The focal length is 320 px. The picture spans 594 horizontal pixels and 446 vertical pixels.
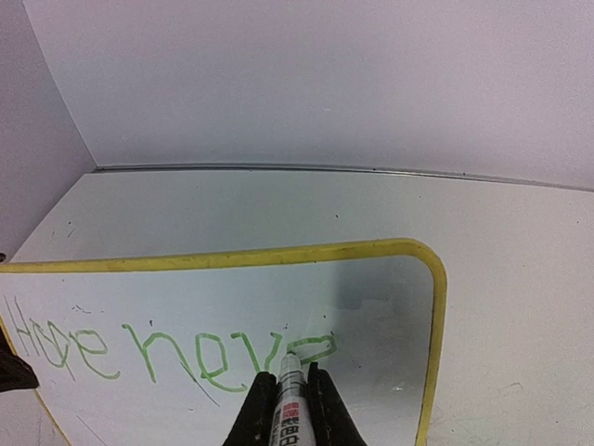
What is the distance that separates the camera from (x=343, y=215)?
433 mm

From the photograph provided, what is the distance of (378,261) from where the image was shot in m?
0.123

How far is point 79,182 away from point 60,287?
659mm

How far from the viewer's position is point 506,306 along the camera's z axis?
0.943 ft

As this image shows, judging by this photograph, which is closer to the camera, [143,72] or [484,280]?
[484,280]

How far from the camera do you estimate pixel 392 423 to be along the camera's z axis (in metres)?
0.146

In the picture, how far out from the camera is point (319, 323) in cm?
13.3

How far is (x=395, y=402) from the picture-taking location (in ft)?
0.465

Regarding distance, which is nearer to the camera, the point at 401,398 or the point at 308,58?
the point at 401,398

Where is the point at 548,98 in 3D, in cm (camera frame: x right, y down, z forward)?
(38.5, -18.9, 34.3)

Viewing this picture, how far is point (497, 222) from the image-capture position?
1.222 ft

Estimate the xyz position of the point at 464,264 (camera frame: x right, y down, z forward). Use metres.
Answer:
(0.205, 0.047, 0.339)

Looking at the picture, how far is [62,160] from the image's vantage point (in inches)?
25.16

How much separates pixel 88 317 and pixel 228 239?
288 mm

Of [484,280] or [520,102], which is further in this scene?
[520,102]

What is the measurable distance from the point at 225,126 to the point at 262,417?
0.547m

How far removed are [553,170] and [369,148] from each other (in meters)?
0.334

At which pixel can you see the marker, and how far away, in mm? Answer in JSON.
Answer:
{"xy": [290, 395], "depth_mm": 77}
